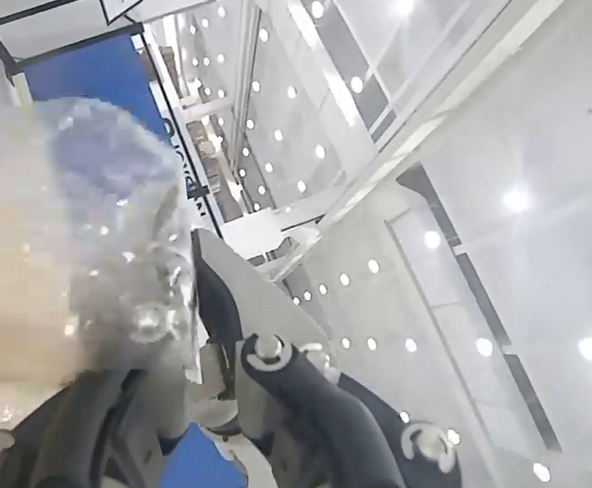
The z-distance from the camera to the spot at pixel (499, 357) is 5.50 meters.
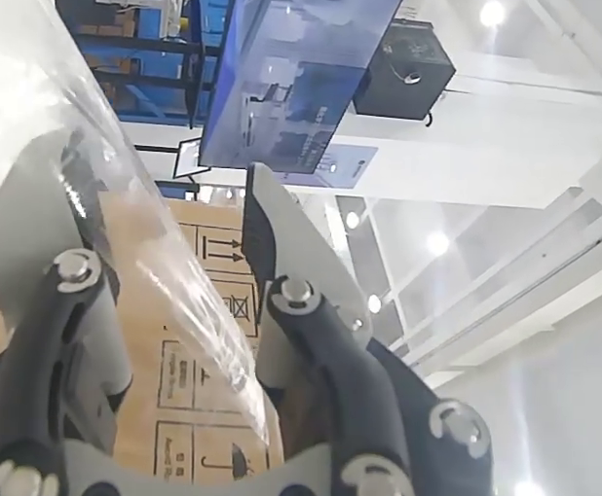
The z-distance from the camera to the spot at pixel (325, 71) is 2.46 meters.
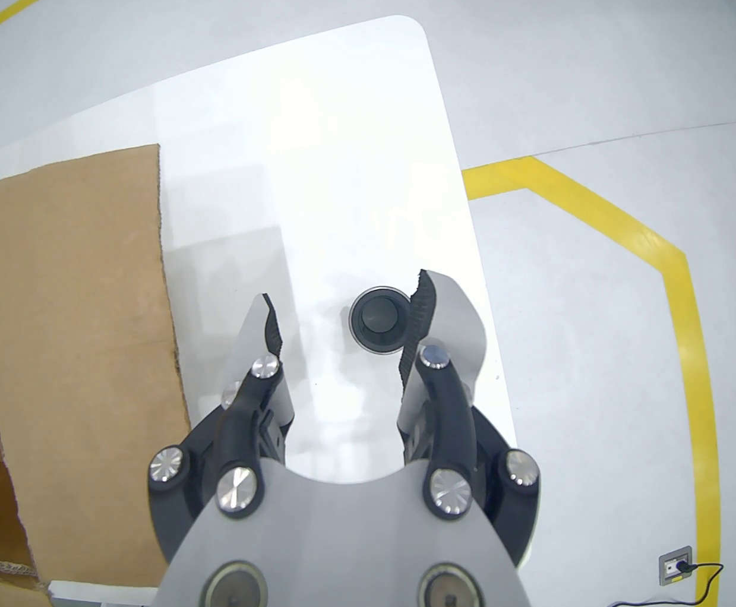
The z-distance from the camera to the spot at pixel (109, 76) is 0.93 meters.
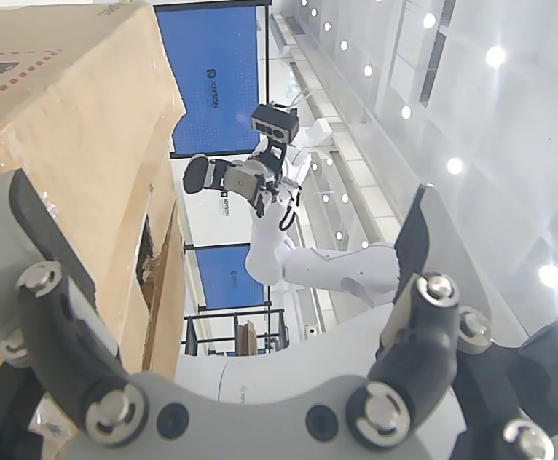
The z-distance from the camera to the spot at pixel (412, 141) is 5.93 meters.
